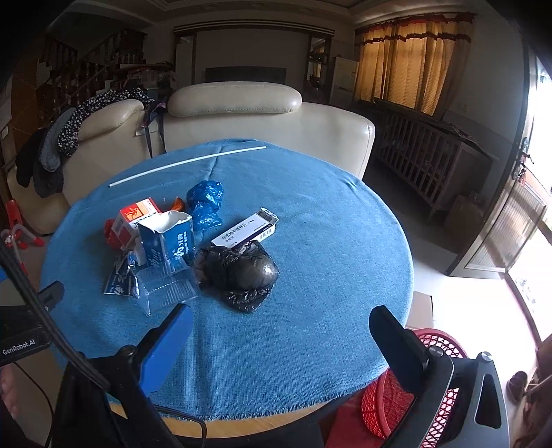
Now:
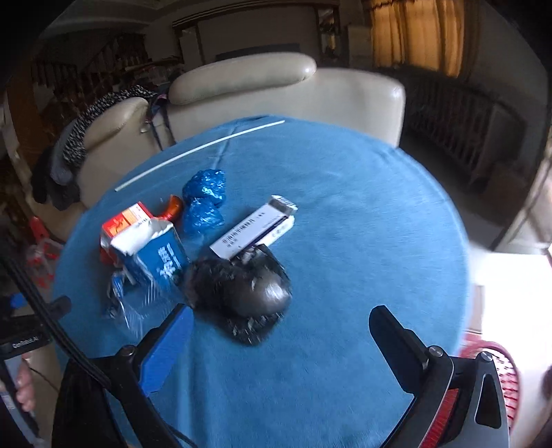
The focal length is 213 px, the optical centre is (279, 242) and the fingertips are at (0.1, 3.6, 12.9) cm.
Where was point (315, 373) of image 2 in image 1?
[296, 333]
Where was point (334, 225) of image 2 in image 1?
[306, 234]
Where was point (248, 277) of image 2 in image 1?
[251, 258]
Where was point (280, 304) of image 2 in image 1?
[273, 279]
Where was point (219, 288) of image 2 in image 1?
[226, 267]
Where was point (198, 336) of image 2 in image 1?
[203, 307]
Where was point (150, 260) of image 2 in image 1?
[171, 241]
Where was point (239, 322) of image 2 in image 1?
[237, 294]
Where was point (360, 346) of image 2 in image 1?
[327, 315]
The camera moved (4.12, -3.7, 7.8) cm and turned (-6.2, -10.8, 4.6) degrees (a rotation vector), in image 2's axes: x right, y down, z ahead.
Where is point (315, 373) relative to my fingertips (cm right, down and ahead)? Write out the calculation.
Match in image 1: (296, 333)
Lens distortion: too large to triangulate
Estimated depth ~ 16.1 cm
Right of the camera ~ 3.2 cm
Down from the camera ~ 11.6 cm
From the fingertips = (right, down, depth) - fingertips = (3.2, 11.6, 16.1) - (0.1, 3.6, 12.9) = (3.1, 8.0, 3.2) cm
Between the fingers? no
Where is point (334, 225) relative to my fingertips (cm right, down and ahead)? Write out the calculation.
Match in image 1: (306, 234)
Lens distortion: small
Corrected for the turn = (306, 234) rotated by (6.2, 10.8, -4.6) degrees = (347, 206)
Shift in y = 206 - 225 = -19 px
Pixels from centre = 206 - 242 = -36 px
Depth = (focal length * move down - pixels from centre * move ahead) / shift = (213 * (-3.7) - (-36) * 7.8) / (-19) = (-788.1 - (-280.8)) / (-19) = -507.3 / (-19) = 26.7 cm
Right of the camera ~ 7.1 cm
Down from the camera ~ -2.1 cm
From the fingertips = (right, down, depth) - fingertips = (7.1, -2.1, 26.7) - (0.1, 3.6, 12.9) = (7.0, -5.7, 13.8) cm
Between the fingers? no
